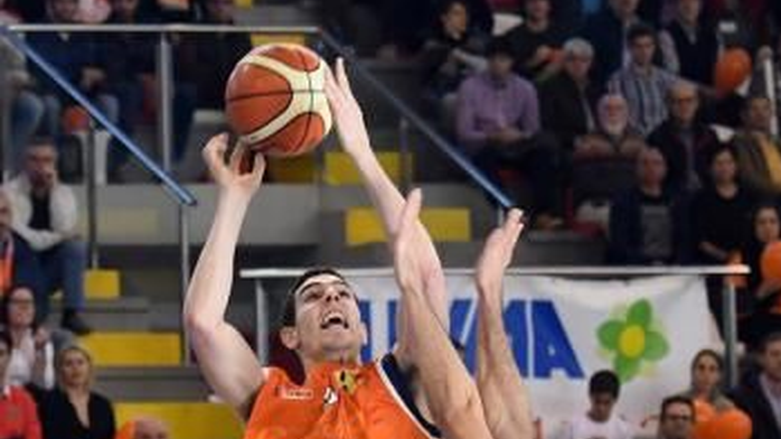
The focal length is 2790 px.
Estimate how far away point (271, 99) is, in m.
6.996
